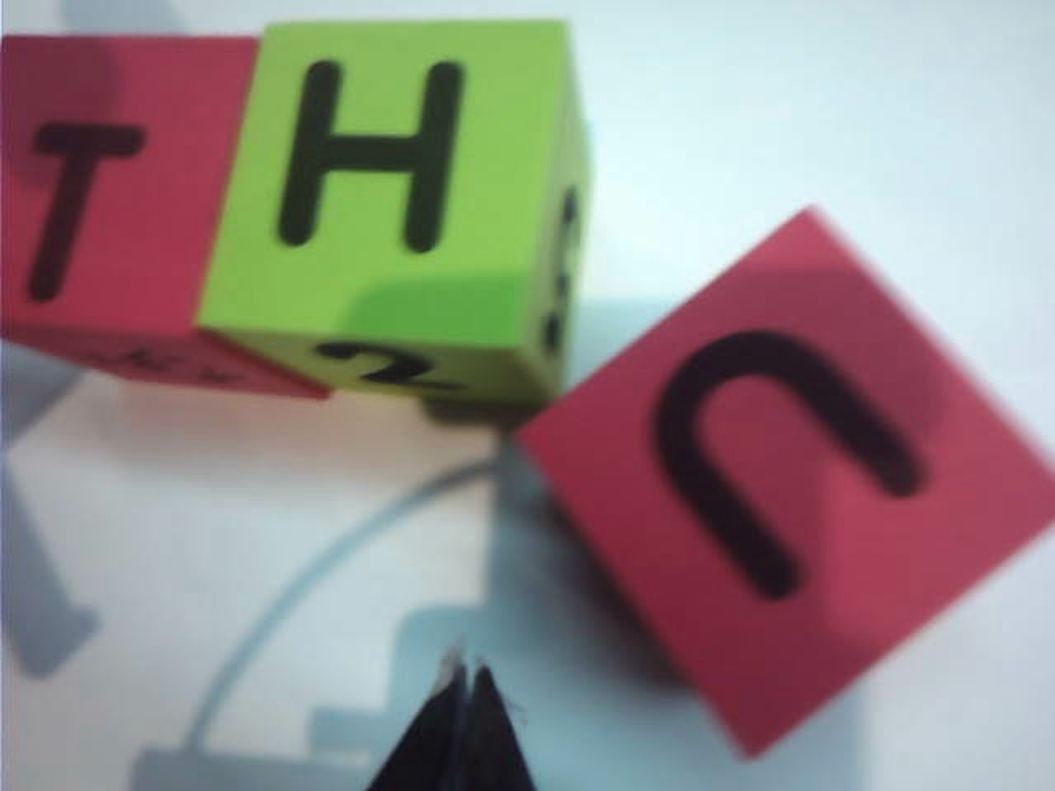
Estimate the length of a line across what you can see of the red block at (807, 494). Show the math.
Actual size: about 4.8 cm
Edges: (669, 317), (913, 630)
Apparent size = sqrt((913 - 669)^2 + (630 - 317)^2) = 397 px
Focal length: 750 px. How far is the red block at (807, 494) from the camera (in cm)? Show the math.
Depth = focal length * actual size / apparent size = 750 * 4.8 / 397 = 9.1 cm
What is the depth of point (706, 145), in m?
0.155
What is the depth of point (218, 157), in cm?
11.4
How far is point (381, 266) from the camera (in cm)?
10.6
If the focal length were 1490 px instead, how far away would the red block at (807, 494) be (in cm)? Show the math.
Depth = focal length * actual size / apparent size = 1490 * 4.8 / 397 = 18.0 cm
